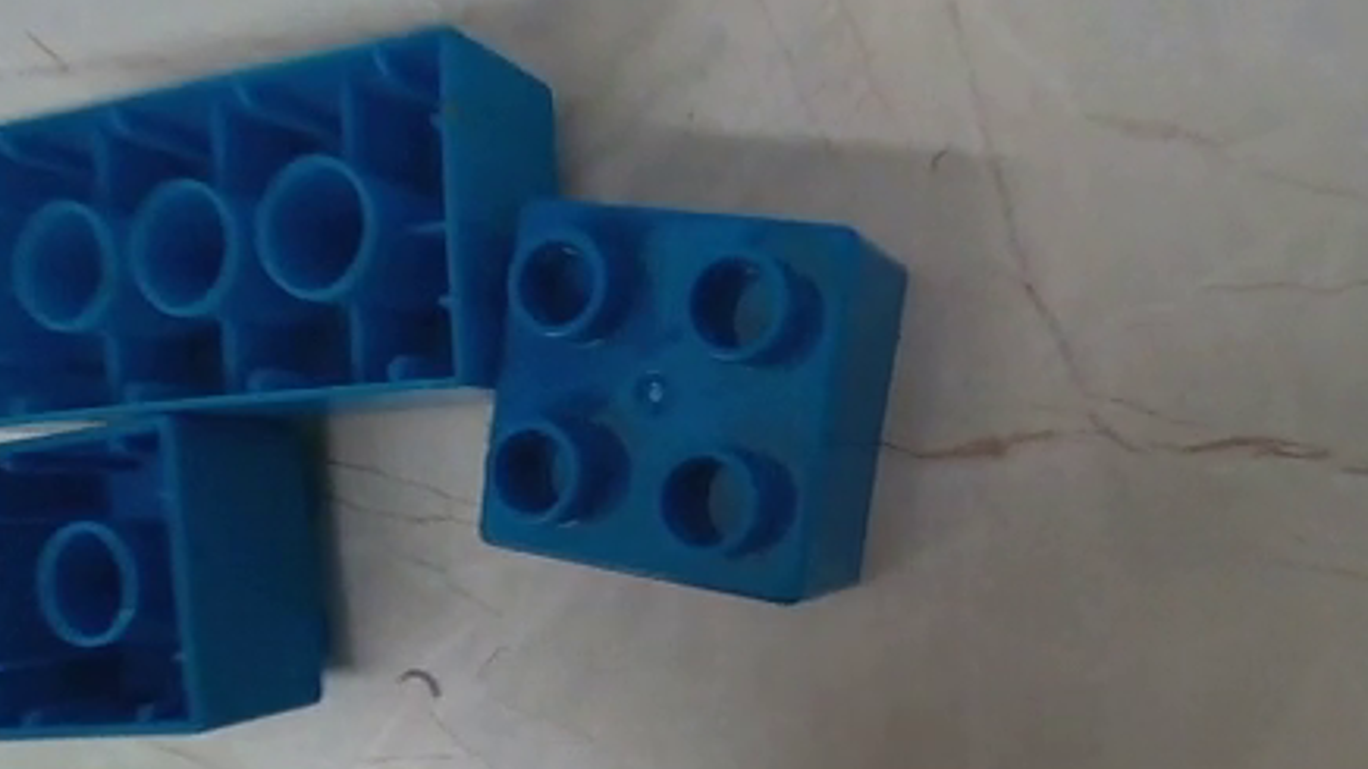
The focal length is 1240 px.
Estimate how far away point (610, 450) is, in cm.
10.6
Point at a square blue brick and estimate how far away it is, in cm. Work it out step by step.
Position in the image: (145, 553)
Opposite edges: (131, 422), (162, 732)
Apparent size = √((162 - 131)² + (732 - 422)²) = 312 px
True size ≈ 3.1 cm
Depth = focal length × true size / apparent size = 1240 × 3.1 / 312 = 12.3 cm
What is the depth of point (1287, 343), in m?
0.10
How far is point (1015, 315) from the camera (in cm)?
11.3
